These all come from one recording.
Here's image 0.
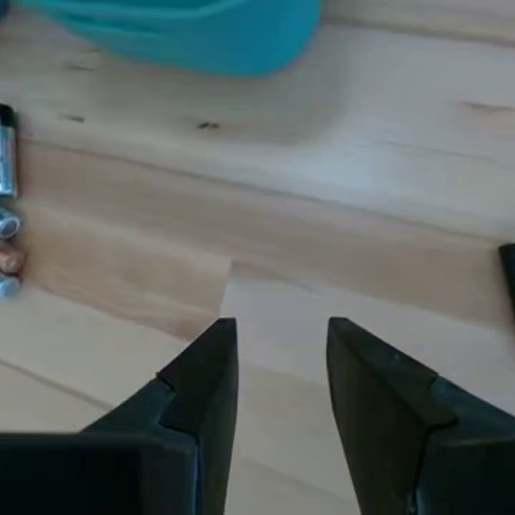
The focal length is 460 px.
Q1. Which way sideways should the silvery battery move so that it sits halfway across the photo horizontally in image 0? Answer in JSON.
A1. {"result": "right"}

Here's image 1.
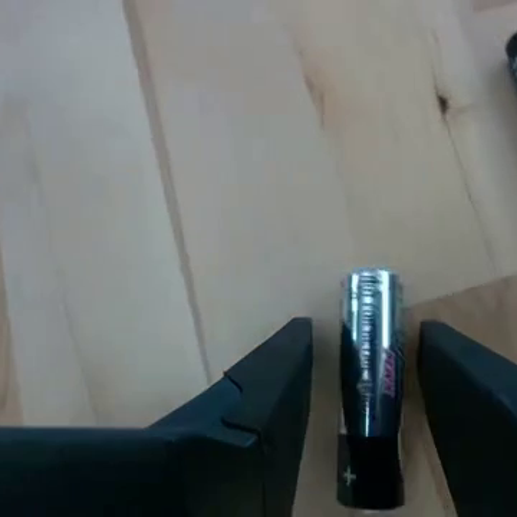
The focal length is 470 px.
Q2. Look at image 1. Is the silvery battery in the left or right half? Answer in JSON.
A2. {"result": "right"}

